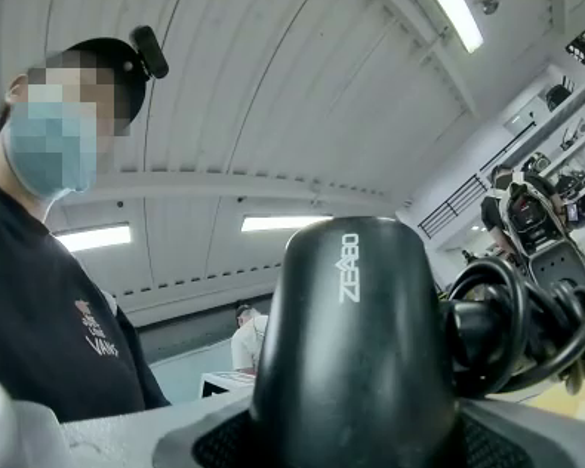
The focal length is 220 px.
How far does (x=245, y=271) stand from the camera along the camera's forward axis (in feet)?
12.959

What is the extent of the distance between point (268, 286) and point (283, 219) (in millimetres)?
1887

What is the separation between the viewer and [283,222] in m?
2.665

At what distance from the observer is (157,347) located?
3.032 meters

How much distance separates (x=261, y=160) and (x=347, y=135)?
99.2cm

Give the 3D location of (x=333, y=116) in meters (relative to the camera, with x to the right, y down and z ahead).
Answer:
(0.369, -1.212, 2.212)

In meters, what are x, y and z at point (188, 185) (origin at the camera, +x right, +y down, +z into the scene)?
(-0.916, -0.437, 2.021)

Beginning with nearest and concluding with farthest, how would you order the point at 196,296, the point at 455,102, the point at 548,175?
1. the point at 548,175
2. the point at 455,102
3. the point at 196,296

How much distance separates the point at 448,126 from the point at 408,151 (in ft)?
2.567

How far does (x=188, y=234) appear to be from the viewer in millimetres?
2694

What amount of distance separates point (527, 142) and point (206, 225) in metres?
3.887

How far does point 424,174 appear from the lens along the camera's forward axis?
3.400 m

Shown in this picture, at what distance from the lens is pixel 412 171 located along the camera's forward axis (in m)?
3.505

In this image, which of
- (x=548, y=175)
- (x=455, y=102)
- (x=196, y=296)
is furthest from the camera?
(x=196, y=296)

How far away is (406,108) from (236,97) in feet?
6.269

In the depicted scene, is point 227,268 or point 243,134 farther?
point 227,268

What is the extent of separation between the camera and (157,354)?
295.6 centimetres

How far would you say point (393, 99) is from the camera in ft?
7.307

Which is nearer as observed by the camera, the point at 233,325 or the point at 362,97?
the point at 362,97

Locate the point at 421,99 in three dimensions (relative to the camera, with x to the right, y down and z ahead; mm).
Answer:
(1426, -1709, 2302)

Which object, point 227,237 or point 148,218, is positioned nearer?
point 148,218

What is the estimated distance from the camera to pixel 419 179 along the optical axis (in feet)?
11.430

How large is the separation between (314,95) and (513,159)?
7.776 ft
